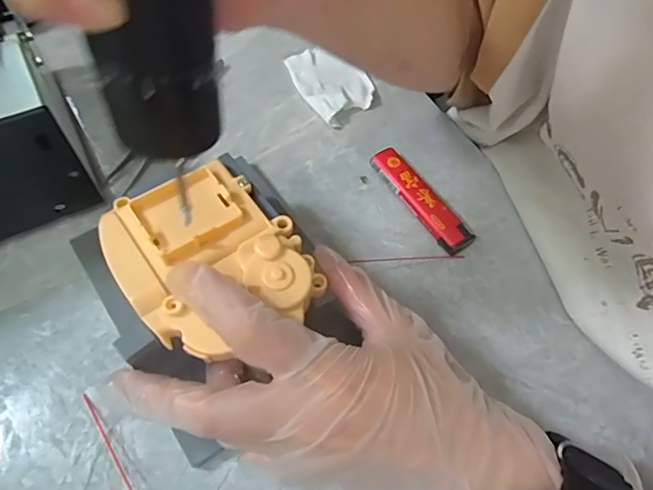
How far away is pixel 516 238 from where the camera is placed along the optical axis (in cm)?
29.2

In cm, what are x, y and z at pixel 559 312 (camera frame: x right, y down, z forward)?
(12.9, 3.7, 27.0)

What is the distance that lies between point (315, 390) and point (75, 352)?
14.0 centimetres

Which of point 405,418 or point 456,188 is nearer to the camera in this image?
point 405,418

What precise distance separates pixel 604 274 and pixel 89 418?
272 mm

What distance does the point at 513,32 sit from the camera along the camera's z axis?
22.6 cm

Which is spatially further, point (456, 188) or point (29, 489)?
point (456, 188)

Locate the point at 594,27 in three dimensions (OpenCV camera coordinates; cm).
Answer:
(10.9, -8.8, 19.7)

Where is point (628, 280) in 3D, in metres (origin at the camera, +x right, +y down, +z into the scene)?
(0.159, 0.018, 0.257)

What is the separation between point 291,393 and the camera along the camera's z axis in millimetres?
181

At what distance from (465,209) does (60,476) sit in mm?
254

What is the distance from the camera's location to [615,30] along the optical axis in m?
0.190

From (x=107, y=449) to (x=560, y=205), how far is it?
0.277 m

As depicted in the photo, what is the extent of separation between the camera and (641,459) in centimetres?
23.6

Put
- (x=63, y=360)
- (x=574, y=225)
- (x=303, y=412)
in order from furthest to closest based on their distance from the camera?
(x=574, y=225) > (x=63, y=360) > (x=303, y=412)

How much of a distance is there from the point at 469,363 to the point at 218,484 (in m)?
0.136

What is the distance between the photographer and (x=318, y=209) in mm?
295

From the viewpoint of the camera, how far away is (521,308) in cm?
27.1

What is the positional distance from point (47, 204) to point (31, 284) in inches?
1.72

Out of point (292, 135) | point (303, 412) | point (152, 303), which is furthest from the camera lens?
point (292, 135)

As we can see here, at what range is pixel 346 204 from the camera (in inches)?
11.70

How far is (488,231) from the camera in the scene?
293 mm
